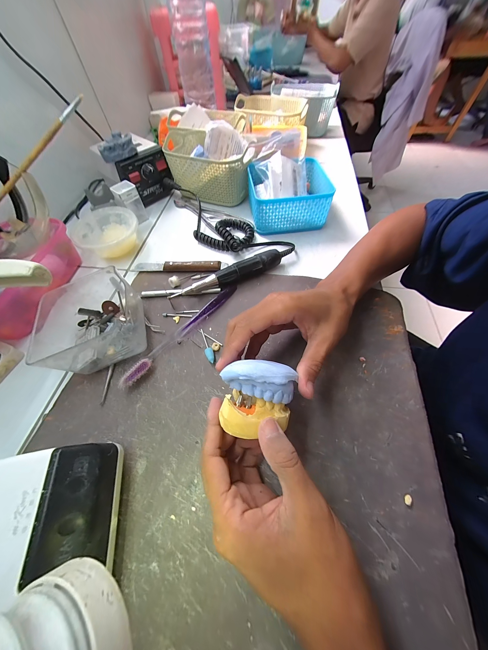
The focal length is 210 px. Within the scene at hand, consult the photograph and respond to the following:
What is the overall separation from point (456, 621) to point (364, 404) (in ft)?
0.480

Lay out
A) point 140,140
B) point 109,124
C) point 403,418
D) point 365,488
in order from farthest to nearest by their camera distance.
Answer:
point 109,124
point 140,140
point 403,418
point 365,488

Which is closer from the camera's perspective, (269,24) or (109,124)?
(109,124)

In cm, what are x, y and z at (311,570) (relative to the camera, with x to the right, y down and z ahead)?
(3.6, 13.2, 11.4)

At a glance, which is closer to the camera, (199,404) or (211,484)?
(211,484)

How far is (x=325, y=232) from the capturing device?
381mm

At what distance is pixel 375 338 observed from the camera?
264mm

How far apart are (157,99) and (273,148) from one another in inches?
20.49

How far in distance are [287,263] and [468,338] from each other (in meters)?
0.251

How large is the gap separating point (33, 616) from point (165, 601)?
5.22 inches

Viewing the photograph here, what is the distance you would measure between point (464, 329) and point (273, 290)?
0.829 feet

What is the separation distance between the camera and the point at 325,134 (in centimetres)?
60.4

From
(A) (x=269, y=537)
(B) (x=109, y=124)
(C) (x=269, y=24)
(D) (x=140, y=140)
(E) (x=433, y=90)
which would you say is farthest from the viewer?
(E) (x=433, y=90)

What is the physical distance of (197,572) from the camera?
0.167 meters

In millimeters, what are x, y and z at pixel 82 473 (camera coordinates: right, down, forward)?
(-119, 110, 157)

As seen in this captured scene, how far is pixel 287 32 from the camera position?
95.4 centimetres

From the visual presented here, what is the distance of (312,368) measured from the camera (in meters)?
0.181

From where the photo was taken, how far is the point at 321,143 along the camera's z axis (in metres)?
0.571

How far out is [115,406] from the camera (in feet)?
0.776

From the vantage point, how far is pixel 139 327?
269 millimetres

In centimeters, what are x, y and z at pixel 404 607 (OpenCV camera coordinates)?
(11.5, 20.3, 15.2)

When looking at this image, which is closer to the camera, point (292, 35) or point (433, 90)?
point (292, 35)

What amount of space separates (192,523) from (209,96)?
86.7 cm
